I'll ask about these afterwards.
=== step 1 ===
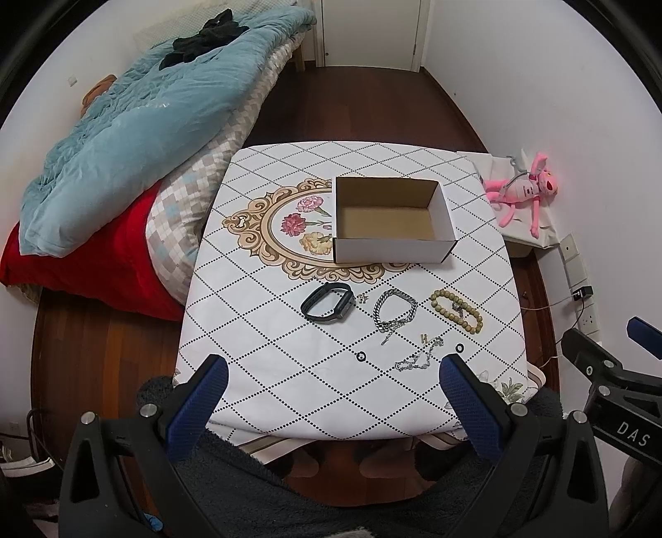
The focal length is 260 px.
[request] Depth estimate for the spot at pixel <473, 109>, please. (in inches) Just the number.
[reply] 41.2
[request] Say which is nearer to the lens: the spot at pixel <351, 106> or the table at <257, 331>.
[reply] table at <257, 331>
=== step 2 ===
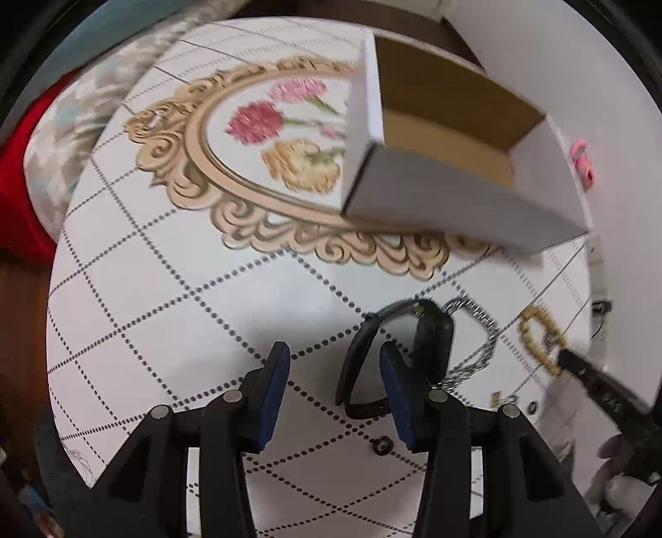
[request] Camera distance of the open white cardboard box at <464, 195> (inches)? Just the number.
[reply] 4.3
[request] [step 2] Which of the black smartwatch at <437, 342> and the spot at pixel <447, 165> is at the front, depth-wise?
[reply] spot at pixel <447, 165>
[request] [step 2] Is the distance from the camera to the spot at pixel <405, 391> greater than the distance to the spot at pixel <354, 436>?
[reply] No
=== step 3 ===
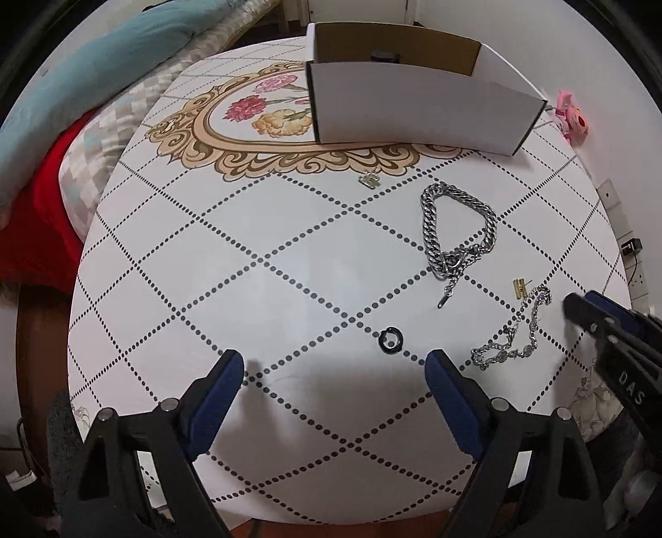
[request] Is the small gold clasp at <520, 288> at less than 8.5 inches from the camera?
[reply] Yes
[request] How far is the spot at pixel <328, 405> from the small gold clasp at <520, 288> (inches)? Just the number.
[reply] 5.3
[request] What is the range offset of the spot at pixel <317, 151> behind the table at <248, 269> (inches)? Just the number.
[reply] 1.0
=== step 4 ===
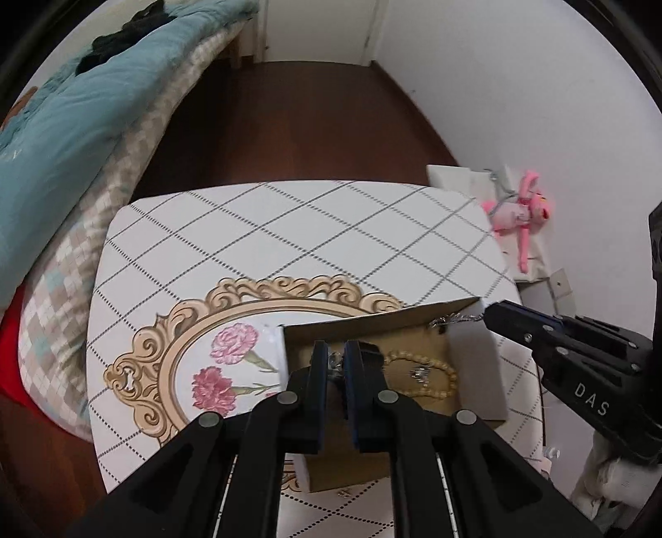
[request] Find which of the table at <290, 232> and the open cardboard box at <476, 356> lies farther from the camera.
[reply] table
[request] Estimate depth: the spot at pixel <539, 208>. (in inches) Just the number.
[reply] 20.8
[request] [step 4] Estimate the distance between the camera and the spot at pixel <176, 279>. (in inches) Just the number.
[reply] 8.9
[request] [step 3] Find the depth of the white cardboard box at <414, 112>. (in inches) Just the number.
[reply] 5.4
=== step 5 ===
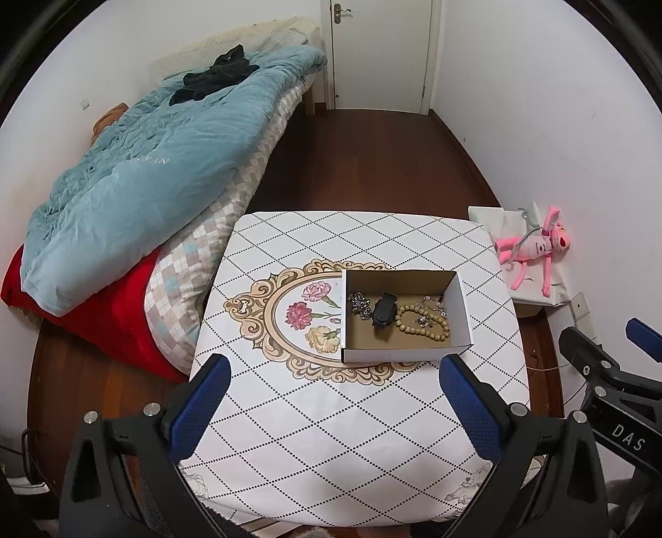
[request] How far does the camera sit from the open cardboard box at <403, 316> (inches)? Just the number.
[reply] 15.2
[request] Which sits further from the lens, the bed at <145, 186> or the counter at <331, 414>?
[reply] bed
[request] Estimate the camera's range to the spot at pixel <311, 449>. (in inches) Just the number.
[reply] 11.3
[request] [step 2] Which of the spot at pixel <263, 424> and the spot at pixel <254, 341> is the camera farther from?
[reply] spot at pixel <254, 341>
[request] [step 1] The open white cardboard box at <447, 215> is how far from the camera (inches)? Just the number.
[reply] 13.4
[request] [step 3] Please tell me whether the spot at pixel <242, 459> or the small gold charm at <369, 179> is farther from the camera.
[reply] small gold charm at <369, 179>
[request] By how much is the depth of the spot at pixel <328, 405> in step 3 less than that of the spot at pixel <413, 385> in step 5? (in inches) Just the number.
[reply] 8.4
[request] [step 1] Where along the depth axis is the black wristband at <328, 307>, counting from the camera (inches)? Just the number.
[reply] 14.0
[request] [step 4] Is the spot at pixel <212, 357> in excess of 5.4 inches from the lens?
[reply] Yes
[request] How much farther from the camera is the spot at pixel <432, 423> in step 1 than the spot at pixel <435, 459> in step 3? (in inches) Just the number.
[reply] 7.3
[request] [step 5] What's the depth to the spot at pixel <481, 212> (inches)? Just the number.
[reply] 32.9
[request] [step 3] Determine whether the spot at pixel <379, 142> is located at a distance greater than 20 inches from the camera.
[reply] No
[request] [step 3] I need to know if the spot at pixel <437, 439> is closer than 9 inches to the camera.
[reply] Yes
